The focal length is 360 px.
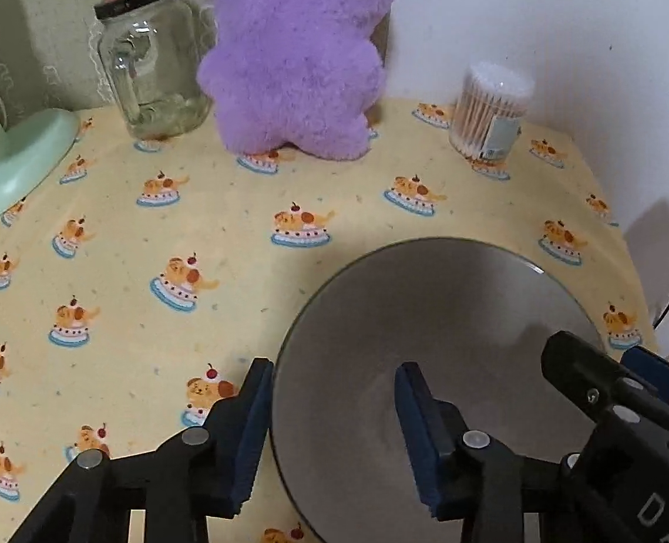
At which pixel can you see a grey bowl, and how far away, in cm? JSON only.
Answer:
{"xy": [423, 336], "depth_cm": 13.1}

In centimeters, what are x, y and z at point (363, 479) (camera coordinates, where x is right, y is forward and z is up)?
(1.0, 10.5, -6.8)

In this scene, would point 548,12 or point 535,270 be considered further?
point 548,12

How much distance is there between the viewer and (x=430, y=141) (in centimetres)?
28.2

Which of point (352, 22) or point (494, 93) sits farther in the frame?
point (494, 93)

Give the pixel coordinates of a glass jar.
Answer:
(153, 60)

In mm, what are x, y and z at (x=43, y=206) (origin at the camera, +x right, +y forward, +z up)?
(-259, 242, 59)

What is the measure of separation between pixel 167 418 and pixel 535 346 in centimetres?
17.4

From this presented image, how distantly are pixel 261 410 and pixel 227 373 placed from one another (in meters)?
0.093

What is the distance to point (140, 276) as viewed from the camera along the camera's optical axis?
8.10 inches

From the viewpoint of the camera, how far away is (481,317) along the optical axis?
0.131m

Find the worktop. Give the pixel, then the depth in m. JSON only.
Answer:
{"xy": [153, 230], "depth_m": 0.226}

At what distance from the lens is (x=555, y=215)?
0.241 m

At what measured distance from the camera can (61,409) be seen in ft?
0.510

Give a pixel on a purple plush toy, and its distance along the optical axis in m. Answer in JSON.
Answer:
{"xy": [300, 36], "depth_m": 0.189}

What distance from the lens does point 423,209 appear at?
0.238m

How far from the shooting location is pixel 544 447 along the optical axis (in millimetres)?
109

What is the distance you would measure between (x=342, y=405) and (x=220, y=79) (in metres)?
0.225

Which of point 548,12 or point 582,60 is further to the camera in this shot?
point 582,60

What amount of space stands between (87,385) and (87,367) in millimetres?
12

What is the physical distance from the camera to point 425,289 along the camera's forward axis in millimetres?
130
